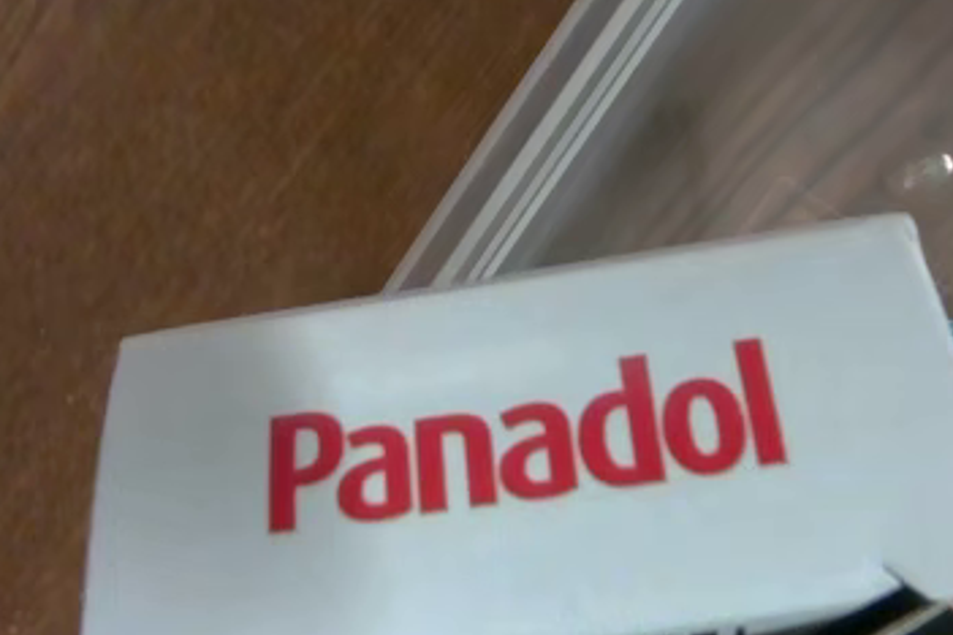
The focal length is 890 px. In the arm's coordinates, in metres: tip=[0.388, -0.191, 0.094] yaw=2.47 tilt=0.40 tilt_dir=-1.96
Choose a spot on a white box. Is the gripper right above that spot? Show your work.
White box: at (313, 595)
Going straight down, the gripper lands at: (549, 544)
Gap right in the picture ≈ -0.012 m
Gap up in the picture ≈ 0.011 m (measured in the arm's xy plane; from this camera angle, the point appears below the landing spot)
Picture right, in the arm's axes = (cos(yaw), sin(yaw)) = (cos(2.47), sin(2.47)) = (-0.783, 0.622)
Picture up, in the arm's axes = (-sin(yaw), cos(yaw)) = (-0.622, -0.783)
Move = gap right · picture right + gap up · picture up = -0.012 · (-0.783, 0.622) + 0.011 · (-0.622, -0.783) = (0.003, -0.016) m
Goal = tip + move = (0.388, -0.191) + (0.003, -0.016) = (0.391, -0.207) m
Distance to move = √(0.003² + (-0.016)²) = 0.016 m
Lined up (within 0.02 m)? 0.016 < 0.02, so yes
